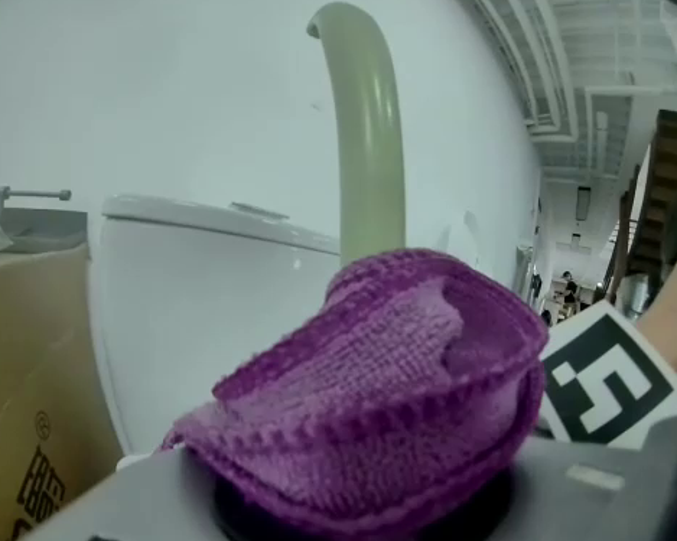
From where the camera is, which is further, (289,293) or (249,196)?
(249,196)

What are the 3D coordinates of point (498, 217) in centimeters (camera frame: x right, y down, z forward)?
(111.0, -40.9, 131.3)

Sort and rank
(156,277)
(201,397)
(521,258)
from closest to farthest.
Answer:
1. (156,277)
2. (201,397)
3. (521,258)

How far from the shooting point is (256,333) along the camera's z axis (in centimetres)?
27.4

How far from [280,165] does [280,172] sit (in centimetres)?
1.7

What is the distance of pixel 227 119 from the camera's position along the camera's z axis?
40.0 cm

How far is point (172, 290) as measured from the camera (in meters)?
0.213

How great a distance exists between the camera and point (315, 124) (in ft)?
1.683

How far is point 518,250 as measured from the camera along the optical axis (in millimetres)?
1741

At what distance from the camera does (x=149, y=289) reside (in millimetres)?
198

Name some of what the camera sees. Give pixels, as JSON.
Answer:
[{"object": "cloth", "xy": [393, 383]}, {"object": "handle", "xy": [371, 139]}]

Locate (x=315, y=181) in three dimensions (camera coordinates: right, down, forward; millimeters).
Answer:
(-58, -225, 536)

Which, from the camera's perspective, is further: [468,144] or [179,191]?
[468,144]

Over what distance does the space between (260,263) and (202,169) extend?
293 mm

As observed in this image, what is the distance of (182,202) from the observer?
208 mm

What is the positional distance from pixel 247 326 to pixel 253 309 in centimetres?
2.4

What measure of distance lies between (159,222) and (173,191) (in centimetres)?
23.9

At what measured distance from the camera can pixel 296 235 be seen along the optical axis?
0.935 feet
